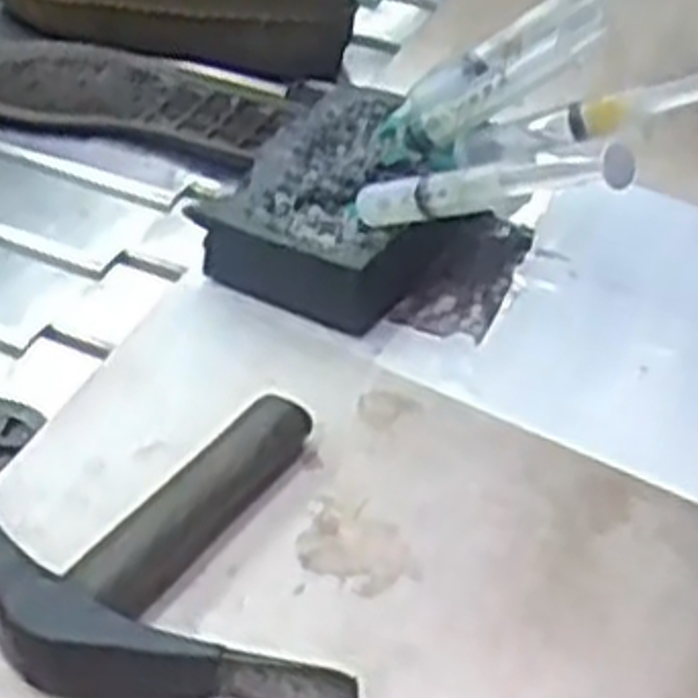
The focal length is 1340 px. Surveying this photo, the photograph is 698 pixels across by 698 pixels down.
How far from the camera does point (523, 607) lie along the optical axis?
0.440 metres

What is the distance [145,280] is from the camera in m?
0.638

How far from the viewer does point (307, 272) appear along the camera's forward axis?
1.702 feet

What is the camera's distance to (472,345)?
0.530 meters

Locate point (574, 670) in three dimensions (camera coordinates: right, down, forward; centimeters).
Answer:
(7.0, 9.9, 42.1)

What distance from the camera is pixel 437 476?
478mm

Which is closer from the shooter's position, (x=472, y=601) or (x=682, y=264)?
(x=472, y=601)

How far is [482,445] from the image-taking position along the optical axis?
19.31 inches

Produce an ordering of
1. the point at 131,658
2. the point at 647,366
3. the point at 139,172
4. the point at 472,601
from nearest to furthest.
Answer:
the point at 131,658 < the point at 472,601 < the point at 647,366 < the point at 139,172

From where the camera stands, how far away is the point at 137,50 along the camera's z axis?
0.800 meters

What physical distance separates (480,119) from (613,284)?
0.087 metres

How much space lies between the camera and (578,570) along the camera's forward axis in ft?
1.478

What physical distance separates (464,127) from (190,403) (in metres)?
0.160

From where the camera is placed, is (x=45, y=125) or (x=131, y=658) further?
(x=45, y=125)

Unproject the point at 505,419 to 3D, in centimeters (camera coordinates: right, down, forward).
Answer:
(5.8, 2.6, 49.9)

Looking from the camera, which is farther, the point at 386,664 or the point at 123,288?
the point at 123,288

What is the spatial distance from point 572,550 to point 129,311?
257 mm

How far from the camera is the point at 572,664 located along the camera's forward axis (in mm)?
423

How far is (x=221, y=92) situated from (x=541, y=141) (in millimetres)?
276

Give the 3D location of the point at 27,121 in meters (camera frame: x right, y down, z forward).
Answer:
(-0.179, -0.127, 0.741)

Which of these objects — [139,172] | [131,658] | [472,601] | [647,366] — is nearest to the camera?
[131,658]

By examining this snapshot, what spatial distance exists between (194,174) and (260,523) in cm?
29.6

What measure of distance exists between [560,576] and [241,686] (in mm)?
117
